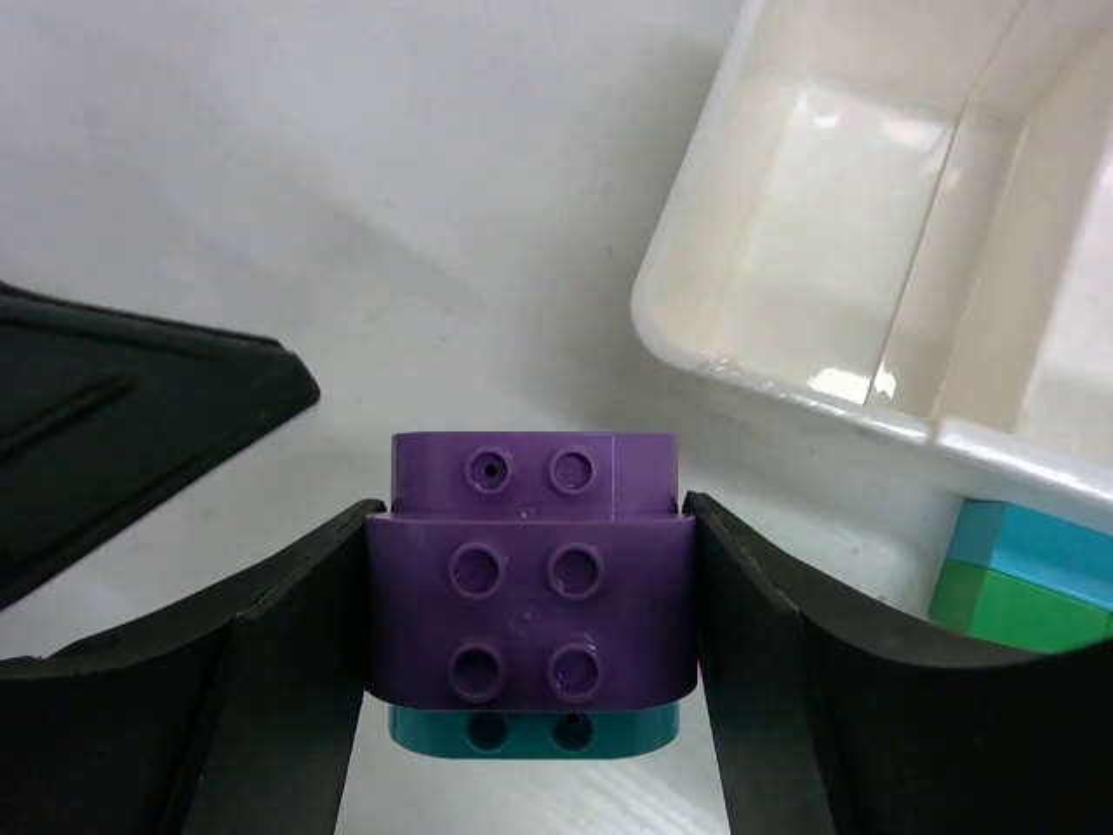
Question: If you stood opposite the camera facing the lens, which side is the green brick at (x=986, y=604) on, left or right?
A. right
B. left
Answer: B. left

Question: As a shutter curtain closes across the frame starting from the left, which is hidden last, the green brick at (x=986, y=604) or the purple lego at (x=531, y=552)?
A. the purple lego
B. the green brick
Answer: B. the green brick

